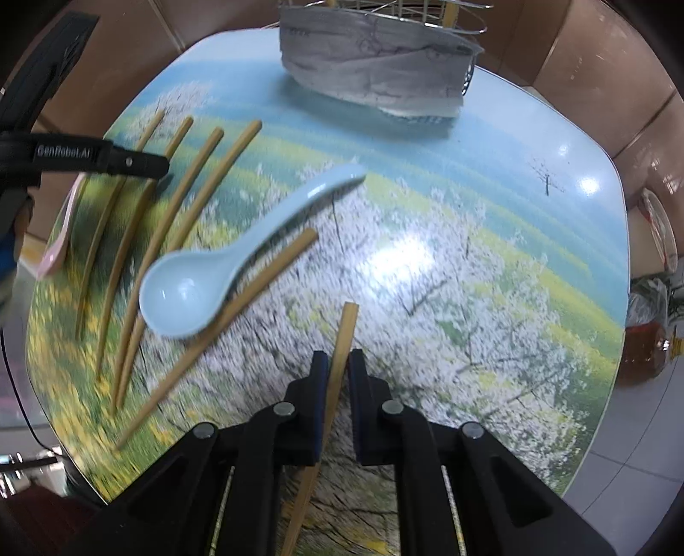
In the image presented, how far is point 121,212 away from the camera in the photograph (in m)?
0.16

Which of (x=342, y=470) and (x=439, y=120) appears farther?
(x=439, y=120)

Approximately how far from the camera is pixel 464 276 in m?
0.13

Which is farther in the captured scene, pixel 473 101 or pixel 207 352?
pixel 473 101

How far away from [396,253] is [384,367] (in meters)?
0.06

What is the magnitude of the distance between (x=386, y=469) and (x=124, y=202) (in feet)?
0.93

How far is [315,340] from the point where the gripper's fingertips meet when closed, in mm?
17

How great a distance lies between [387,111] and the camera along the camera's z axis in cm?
15.4

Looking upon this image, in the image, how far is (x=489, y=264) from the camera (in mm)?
134

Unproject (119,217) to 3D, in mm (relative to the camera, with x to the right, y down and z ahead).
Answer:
(-191, -62, 163)

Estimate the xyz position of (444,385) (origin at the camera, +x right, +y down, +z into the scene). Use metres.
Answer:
(0.056, 0.052, 0.124)

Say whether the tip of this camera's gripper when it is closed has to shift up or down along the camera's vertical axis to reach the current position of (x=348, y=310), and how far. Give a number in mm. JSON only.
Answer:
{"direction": "up", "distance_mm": 25}

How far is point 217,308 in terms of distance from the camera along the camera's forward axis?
0.12 meters

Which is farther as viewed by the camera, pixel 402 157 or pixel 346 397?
pixel 402 157

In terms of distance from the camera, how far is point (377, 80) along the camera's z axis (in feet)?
0.40

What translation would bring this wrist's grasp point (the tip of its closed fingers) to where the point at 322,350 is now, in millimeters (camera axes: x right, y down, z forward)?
(-10, -4, 4)

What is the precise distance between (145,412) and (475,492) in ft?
0.63

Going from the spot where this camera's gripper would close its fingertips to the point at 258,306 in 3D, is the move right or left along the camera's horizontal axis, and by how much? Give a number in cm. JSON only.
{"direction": "left", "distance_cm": 4.5}

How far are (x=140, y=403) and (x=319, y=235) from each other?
172 mm

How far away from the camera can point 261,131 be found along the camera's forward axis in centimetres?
16.4

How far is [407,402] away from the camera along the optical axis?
0.406ft

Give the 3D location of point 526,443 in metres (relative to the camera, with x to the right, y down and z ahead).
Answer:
(0.117, 0.097, 0.110)

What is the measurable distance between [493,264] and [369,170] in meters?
0.10

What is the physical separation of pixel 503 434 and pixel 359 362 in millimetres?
105

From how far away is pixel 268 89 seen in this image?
0.17m
